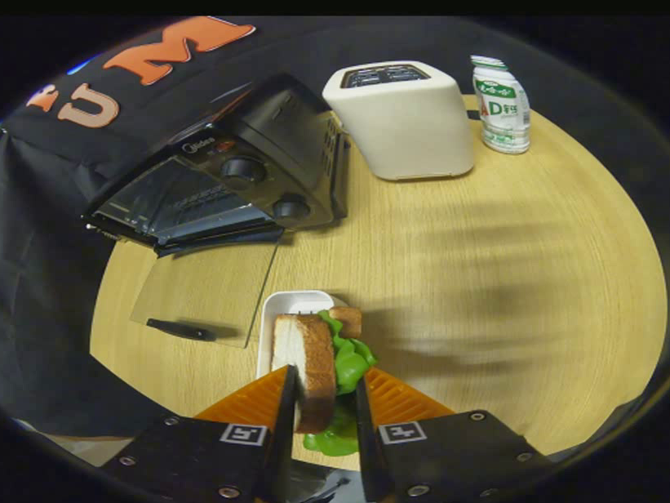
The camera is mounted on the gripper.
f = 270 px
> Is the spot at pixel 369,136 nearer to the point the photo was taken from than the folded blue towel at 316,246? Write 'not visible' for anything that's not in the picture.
not visible
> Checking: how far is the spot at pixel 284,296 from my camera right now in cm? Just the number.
24.0
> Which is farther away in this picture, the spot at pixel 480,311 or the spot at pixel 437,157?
spot at pixel 437,157
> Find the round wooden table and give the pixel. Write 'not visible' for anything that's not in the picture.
512,299
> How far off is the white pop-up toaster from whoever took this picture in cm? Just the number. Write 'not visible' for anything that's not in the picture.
22.1
